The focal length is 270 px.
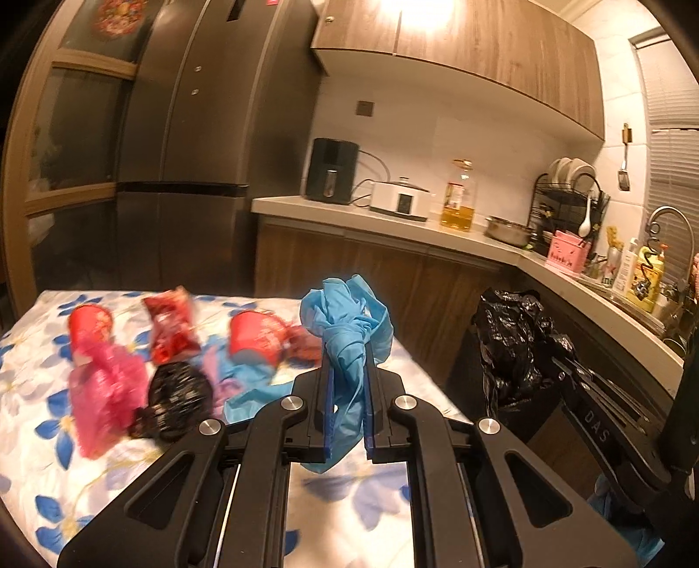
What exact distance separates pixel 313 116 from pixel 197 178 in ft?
2.642

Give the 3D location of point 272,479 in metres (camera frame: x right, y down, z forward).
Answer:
(-0.016, 0.042, 0.046)

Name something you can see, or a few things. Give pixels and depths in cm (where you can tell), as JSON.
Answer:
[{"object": "small dark crumpled bag", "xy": [179, 393], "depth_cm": 17.9}, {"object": "crumpled light-blue plastic bag", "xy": [345, 332], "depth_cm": 12.0}, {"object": "red snack wrapper", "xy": [171, 330], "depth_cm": 26.6}, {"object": "pink plastic bag", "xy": [105, 389]}]

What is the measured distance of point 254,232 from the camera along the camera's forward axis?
0.954 m

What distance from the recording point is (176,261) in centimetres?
87.5

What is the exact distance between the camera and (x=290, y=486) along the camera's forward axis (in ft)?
0.595

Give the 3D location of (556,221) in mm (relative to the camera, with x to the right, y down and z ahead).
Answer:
(1083, -333, 1061)

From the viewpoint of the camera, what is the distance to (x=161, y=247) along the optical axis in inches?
34.00

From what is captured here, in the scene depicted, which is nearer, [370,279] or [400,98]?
[370,279]

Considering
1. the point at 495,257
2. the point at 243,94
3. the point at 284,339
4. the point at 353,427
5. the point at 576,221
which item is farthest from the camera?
the point at 576,221

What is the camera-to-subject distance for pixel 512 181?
1.237 meters

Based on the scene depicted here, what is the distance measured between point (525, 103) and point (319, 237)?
118.6cm

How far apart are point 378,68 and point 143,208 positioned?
123.4cm

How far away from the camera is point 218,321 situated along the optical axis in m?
0.395

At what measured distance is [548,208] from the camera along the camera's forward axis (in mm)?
1128

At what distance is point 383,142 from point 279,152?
0.581 m

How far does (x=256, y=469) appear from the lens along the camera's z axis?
4.8cm

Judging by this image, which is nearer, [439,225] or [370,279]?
[370,279]
